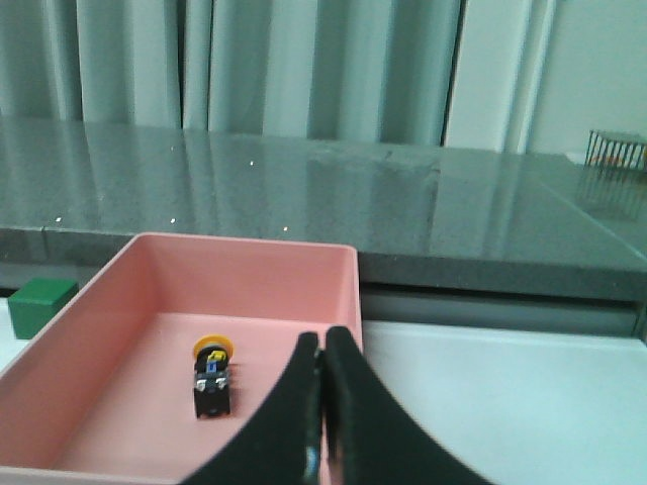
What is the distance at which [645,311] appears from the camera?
579 millimetres

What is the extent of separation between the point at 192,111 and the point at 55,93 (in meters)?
0.330

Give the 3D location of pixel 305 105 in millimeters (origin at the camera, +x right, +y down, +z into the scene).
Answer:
(-34, -294, 1171)

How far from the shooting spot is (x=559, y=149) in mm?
1167

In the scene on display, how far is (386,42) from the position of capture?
3.650 feet

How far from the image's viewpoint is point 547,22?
41.60 inches

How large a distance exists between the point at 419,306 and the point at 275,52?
0.797 metres

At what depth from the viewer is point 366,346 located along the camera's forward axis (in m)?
0.550

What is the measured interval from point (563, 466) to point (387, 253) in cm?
25.5

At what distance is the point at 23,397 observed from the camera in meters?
0.344

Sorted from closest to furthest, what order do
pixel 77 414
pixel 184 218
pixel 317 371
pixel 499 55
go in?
pixel 317 371, pixel 77 414, pixel 184 218, pixel 499 55

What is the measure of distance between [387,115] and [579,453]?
0.895 m

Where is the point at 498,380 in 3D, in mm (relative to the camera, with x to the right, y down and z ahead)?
(182, 152, 510)

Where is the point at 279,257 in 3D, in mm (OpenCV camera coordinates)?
(-45, 29, 548)

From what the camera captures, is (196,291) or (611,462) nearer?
(611,462)

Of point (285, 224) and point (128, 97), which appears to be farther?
point (128, 97)

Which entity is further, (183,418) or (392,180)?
(392,180)

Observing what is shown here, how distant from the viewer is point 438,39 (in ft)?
3.618

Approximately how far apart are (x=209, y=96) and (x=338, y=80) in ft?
1.001

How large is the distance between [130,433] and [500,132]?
1006mm

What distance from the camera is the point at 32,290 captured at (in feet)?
1.706

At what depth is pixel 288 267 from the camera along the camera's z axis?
0.553m

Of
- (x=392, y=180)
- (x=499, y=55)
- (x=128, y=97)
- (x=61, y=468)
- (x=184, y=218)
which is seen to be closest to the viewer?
(x=61, y=468)
